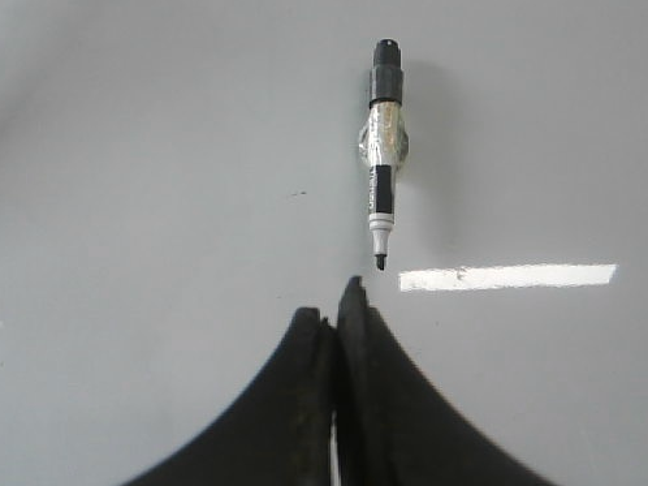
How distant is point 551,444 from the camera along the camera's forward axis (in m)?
0.351

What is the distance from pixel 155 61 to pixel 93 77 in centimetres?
4.0

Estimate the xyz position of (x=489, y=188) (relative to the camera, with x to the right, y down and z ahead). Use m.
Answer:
(0.098, -0.032, 0.375)

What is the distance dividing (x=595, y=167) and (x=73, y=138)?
1.036ft

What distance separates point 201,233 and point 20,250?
108 mm

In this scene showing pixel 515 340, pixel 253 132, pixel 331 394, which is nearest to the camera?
pixel 331 394

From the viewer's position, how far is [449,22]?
1.290 ft

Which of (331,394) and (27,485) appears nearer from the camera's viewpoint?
(331,394)

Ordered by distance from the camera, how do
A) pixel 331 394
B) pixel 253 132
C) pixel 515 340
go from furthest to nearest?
pixel 253 132 > pixel 515 340 > pixel 331 394

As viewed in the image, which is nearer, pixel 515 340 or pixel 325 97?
pixel 515 340

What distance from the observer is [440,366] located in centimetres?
36.1

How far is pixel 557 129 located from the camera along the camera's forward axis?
0.378 metres

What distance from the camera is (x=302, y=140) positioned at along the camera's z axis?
15.25 inches

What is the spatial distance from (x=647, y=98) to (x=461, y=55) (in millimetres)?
114

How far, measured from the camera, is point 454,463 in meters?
0.072

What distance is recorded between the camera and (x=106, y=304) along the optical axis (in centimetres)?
37.9

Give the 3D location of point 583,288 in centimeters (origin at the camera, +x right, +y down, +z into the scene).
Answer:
(14.7, 2.6, 36.2)

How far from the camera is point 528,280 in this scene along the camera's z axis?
365mm

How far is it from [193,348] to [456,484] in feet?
1.048

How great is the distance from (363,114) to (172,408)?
8.04 inches

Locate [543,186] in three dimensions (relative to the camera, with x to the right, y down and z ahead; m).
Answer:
(0.129, -0.033, 0.373)

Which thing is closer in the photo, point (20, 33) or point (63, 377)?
point (63, 377)

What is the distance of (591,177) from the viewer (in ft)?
1.220
